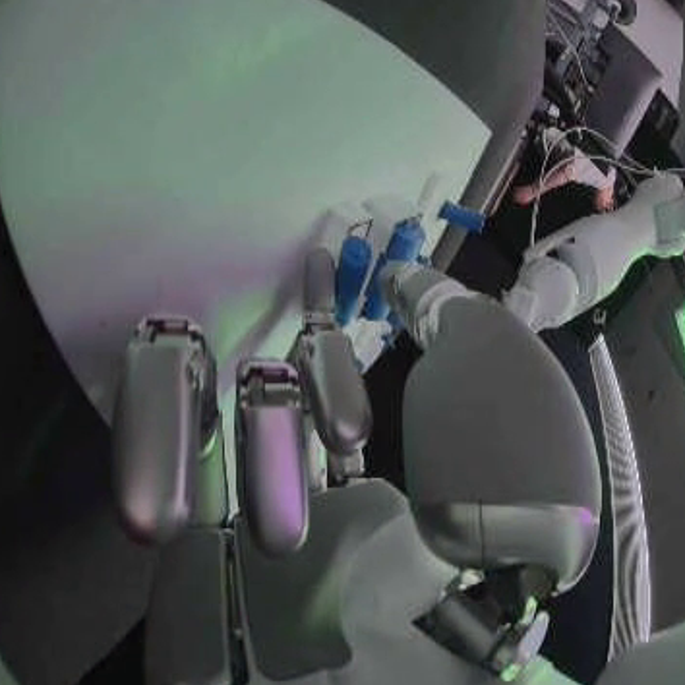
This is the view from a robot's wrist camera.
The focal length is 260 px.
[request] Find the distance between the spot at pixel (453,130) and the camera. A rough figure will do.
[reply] 17 cm
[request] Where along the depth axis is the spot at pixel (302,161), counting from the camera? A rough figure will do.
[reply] 9 cm
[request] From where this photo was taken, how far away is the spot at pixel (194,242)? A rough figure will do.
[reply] 7 cm
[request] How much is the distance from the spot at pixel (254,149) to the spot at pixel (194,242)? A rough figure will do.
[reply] 3 cm
